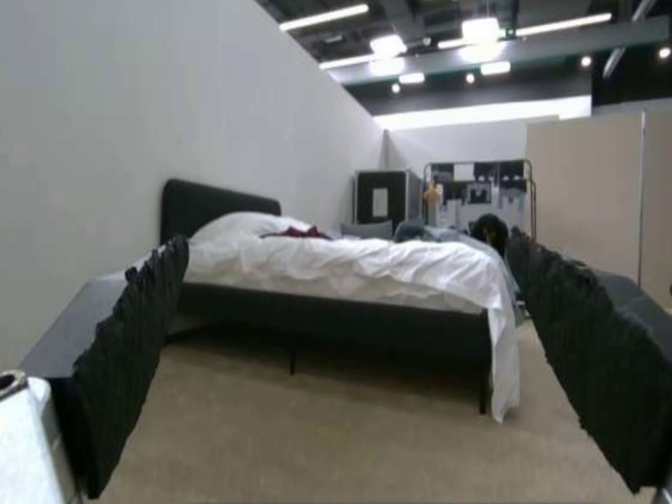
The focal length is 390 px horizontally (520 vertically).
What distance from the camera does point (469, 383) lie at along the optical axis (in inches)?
81.58

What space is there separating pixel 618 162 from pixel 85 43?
5.718m

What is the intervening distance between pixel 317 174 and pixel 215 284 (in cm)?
250.4

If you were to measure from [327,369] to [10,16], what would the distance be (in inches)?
77.84

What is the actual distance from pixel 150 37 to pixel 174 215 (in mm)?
845

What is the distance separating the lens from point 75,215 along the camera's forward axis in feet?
6.483

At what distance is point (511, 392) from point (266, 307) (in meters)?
1.253

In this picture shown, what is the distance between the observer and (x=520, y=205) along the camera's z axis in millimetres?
4934

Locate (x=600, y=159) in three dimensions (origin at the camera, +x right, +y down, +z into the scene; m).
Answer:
(3.345, -0.883, 5.094)

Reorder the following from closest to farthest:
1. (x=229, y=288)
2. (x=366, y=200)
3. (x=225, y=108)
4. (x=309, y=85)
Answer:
(x=229, y=288) → (x=225, y=108) → (x=309, y=85) → (x=366, y=200)

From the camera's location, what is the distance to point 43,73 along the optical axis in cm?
181.2

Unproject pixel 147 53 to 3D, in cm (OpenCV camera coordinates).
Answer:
(-116.5, -92.4, 236.1)

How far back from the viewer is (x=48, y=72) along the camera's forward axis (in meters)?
1.835

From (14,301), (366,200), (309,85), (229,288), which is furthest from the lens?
(366,200)

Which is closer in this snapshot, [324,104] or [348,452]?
[348,452]

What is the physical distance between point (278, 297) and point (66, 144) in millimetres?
1230

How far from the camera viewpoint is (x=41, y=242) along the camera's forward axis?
1828mm

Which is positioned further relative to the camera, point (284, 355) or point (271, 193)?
point (271, 193)

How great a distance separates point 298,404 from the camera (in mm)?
1741

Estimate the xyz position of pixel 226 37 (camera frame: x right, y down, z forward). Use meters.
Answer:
(-0.869, -1.281, 3.057)

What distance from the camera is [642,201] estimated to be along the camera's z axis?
4979mm

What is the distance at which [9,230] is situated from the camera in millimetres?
1700

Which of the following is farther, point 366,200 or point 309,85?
point 366,200
